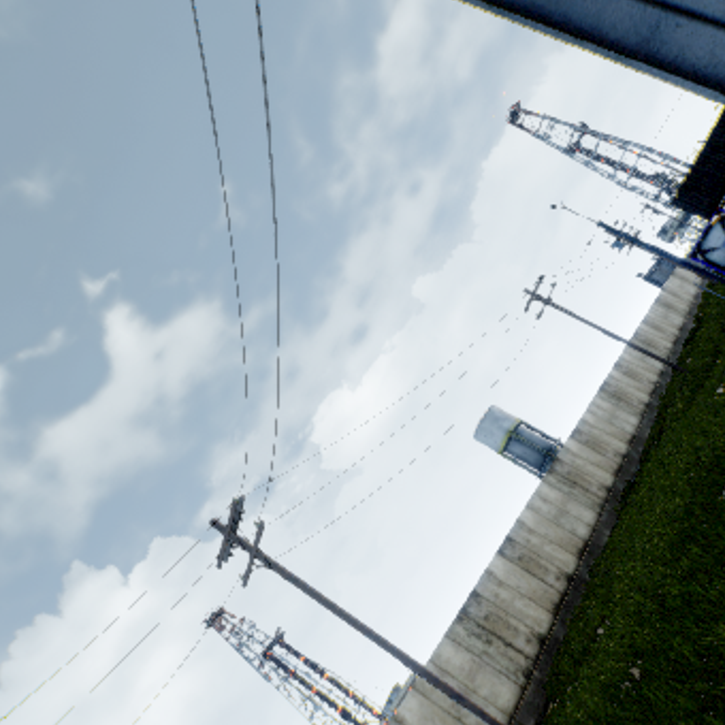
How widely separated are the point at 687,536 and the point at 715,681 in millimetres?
5609

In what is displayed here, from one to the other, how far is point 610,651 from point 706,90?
40.2 feet

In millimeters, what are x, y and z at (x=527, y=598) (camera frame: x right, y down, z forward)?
(6032, 8566, 24158)

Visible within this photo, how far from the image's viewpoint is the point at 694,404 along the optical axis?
1002 inches

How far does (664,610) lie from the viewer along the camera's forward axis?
41.8 feet

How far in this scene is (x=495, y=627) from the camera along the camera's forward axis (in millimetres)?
22575

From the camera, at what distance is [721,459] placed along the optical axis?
15.3 m

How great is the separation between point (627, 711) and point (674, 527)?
6068 millimetres

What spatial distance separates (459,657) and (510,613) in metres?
3.08

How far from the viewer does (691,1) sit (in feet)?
19.5

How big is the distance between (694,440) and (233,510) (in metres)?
13.8

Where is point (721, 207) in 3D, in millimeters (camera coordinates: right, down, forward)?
(20406, -8650, 38083)

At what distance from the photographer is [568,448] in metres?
33.6

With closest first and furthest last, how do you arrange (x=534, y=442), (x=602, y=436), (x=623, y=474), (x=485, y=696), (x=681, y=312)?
(x=485, y=696) → (x=623, y=474) → (x=602, y=436) → (x=681, y=312) → (x=534, y=442)

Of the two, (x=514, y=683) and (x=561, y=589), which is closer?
(x=514, y=683)

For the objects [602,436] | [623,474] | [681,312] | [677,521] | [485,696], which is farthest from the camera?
[681,312]

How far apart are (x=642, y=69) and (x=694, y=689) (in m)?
8.13

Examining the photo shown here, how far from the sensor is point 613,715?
460 inches

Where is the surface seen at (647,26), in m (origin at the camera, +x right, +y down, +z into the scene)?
(2.62, -3.05, 6.24)

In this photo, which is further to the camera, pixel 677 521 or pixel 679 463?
pixel 679 463

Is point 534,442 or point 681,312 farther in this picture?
point 534,442

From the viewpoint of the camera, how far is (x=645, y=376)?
4390 cm

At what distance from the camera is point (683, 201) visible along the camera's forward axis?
160 feet
